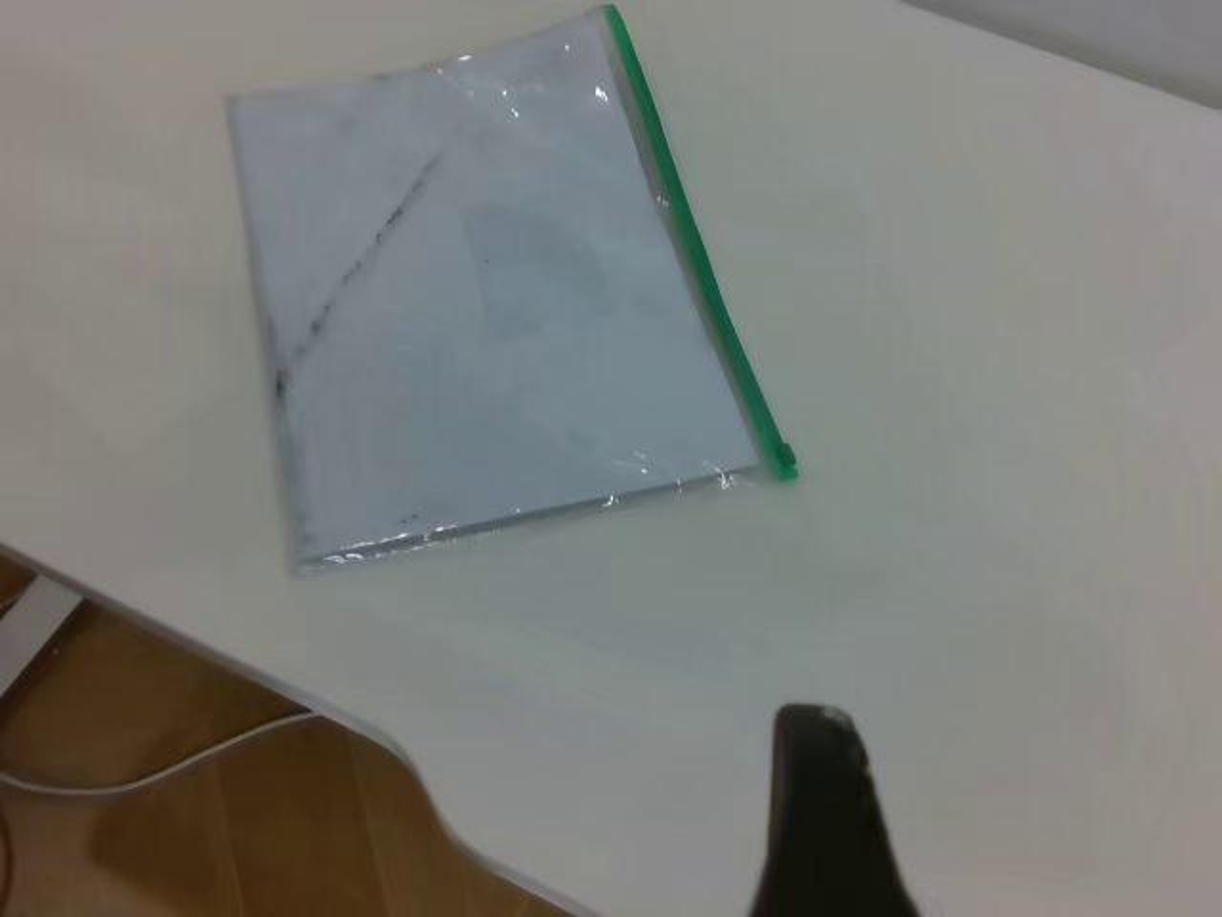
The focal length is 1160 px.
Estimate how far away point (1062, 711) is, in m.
0.499
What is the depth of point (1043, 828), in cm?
47.3
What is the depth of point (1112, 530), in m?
0.549
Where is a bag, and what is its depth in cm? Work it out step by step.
Position in the image: (478, 287)
Opposite edges: (259, 326), (700, 243)
Size in pixels = sqrt((700 - 259)**2 + (326 - 243)**2) = 449 px
True size ~ 23.6 cm
Distance = focal length * true size / size in pixels = 1160 * 23.6 / 449 = 61.0 cm
